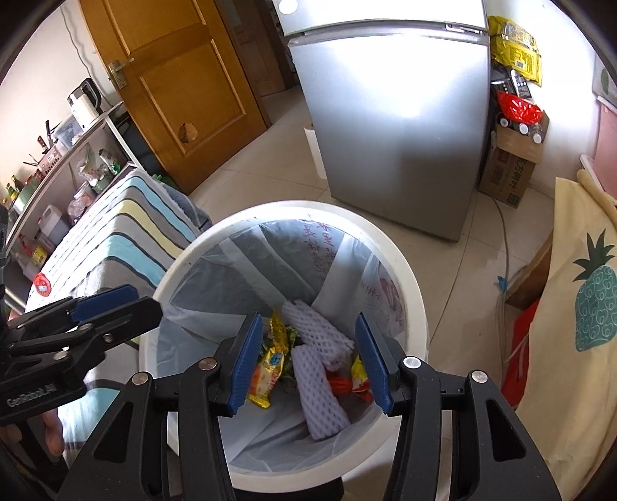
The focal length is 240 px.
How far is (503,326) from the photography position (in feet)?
1.517

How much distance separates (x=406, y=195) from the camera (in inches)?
24.20

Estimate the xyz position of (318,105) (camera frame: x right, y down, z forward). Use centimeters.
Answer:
(3.1, -41.3, 54.0)

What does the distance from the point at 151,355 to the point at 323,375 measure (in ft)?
0.579

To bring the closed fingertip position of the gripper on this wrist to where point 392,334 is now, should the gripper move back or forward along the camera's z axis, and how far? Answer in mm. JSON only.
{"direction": "forward", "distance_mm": 49}

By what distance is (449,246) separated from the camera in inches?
25.48

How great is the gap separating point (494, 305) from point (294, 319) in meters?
0.585

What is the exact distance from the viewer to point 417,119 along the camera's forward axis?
410 millimetres

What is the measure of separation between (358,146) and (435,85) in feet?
0.941

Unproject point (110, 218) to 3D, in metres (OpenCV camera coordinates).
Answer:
(-0.303, -0.064, 0.270)

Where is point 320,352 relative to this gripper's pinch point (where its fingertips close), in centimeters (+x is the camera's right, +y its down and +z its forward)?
(1.4, 6.9, 12.6)

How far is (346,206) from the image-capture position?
0.846m

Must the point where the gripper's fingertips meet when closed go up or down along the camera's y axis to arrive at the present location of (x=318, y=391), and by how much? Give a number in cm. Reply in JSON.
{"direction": "down", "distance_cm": 10.1}

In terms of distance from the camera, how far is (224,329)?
263mm

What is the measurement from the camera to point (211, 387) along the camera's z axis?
6.7cm

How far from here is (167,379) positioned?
6.9 cm

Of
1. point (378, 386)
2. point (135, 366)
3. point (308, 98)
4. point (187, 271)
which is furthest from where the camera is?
point (308, 98)

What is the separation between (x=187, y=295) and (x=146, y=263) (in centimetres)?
10.7

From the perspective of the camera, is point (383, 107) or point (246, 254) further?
point (383, 107)

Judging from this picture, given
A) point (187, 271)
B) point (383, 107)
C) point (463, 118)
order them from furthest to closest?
point (383, 107) → point (463, 118) → point (187, 271)

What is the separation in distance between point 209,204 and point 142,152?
0.525 metres

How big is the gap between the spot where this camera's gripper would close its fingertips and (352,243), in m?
0.092

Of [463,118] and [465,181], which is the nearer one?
[463,118]

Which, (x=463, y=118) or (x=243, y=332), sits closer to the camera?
(x=243, y=332)

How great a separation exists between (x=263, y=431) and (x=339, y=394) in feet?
0.323

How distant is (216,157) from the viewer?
4.286 ft

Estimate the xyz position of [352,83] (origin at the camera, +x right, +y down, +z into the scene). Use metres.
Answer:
(0.103, -0.402, 0.427)
